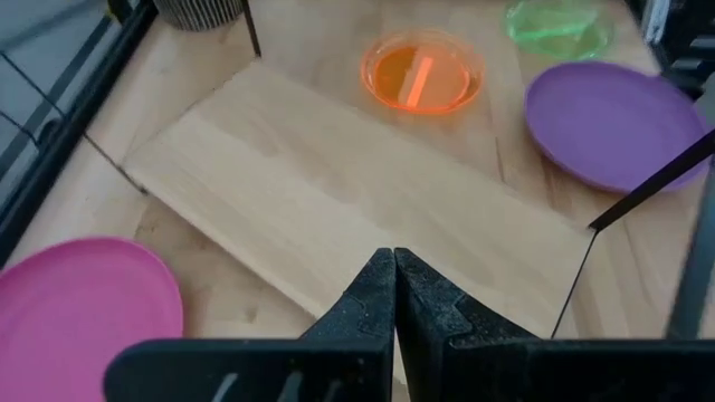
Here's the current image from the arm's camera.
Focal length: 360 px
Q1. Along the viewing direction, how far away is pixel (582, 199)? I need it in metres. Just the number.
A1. 0.372

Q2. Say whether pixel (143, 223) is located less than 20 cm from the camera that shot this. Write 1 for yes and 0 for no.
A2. 0

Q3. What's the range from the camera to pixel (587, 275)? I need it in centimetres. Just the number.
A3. 33.1

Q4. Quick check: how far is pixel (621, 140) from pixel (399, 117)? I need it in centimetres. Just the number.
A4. 26.0

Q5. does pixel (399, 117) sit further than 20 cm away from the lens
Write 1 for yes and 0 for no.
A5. 1

